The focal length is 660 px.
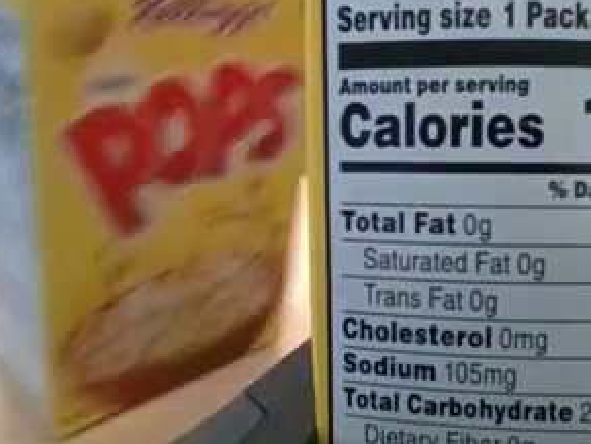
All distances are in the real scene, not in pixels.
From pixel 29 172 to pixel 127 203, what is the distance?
0.025 meters

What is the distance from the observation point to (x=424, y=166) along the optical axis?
0.209ft

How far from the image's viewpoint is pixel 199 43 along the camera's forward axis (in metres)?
0.171

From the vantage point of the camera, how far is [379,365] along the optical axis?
68 millimetres

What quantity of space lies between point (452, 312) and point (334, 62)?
0.090ft

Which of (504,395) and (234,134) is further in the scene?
(234,134)

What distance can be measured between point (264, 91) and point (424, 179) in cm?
12.9

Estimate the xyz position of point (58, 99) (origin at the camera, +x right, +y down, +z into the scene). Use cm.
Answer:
(-5.2, -2.7, 16.0)

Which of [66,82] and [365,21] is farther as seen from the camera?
[66,82]

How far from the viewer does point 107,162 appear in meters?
0.173

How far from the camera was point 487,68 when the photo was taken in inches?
2.40

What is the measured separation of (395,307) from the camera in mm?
66

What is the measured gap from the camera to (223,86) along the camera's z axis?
0.590ft

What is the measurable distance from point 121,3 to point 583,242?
127 mm

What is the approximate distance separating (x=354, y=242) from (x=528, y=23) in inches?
1.07

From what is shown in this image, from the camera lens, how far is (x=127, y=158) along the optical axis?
0.573ft

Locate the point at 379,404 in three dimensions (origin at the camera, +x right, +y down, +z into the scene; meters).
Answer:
(0.009, 0.019, 0.068)

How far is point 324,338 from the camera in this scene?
0.070 metres

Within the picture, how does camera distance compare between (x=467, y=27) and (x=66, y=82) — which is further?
(x=66, y=82)

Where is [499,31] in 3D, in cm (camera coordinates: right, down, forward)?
(1.9, -1.8, 6.0)
